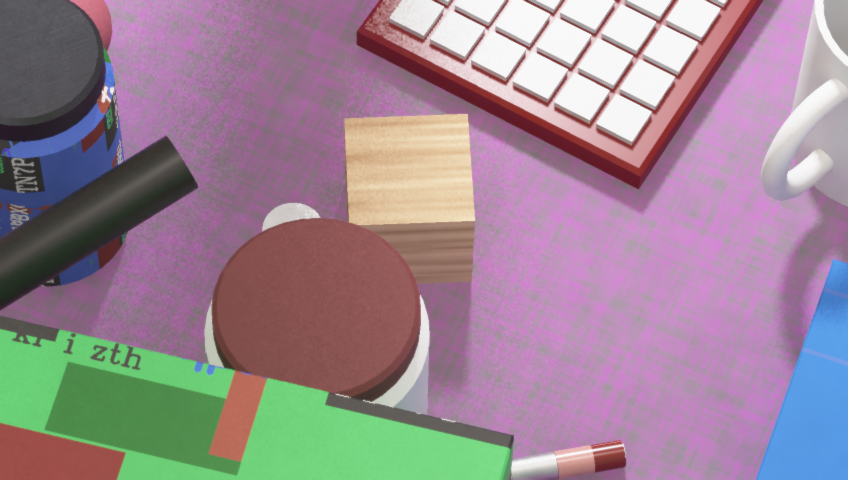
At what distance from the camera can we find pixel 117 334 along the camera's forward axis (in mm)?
1281

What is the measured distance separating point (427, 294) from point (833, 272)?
156mm

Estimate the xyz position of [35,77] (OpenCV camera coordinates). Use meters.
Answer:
(-0.139, -0.058, 1.194)

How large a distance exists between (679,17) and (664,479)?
19.7 centimetres

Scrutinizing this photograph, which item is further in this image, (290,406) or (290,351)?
(290,351)

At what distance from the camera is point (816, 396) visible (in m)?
1.245

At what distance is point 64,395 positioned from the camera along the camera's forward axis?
103.7 centimetres

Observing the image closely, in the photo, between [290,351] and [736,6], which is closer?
[290,351]

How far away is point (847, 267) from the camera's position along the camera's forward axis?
127.2 centimetres

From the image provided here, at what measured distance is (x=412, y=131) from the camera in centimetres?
127.2

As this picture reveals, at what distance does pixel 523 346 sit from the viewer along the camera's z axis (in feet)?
4.201

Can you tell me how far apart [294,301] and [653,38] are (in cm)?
24.4

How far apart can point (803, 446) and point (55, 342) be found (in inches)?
12.62

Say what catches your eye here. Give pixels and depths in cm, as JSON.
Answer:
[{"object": "block", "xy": [414, 190], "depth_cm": 125.9}, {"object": "battery", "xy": [570, 462], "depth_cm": 124.5}]

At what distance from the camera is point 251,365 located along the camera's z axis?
3.764ft

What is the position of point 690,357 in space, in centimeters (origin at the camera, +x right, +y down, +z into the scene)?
(10.2, 4.5, 127.9)

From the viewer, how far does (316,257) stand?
1169 mm

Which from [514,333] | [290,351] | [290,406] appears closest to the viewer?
[290,406]
